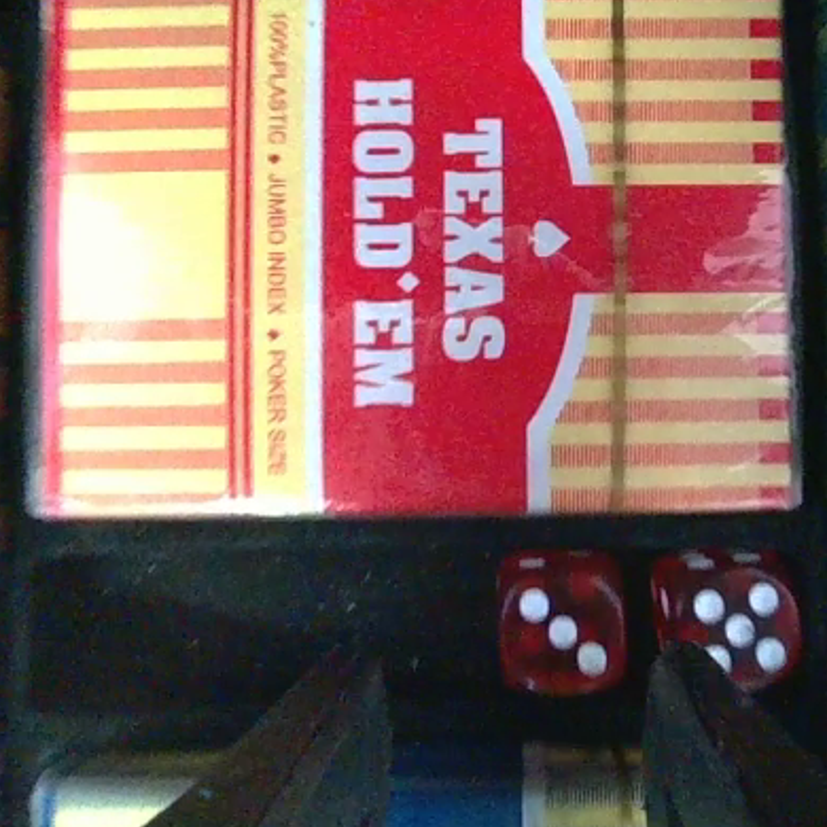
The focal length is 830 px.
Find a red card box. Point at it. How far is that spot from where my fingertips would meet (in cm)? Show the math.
Where the fingertips would meet: pixel (514, 685), depth ≈ 9.5 cm
Red card box: pixel (408, 244), depth ≈ 9.9 cm
Ahead = object depth - fingertip depth = 9.9 - 9.5 = 0.4 cm
Right of the fingertips ≈ -1.3 cm
Down from the fingertips ≈ -5.1 cm
Straight-line distance = √(ahead² + right² + down²) = √(0.4² + (-1.3)² + (-5.1)²) = 5.3 cm
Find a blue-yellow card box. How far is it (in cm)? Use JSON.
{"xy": [505, 817], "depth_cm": 9.8}
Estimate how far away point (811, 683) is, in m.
0.104
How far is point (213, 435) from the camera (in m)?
0.099
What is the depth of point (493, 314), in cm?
9.9
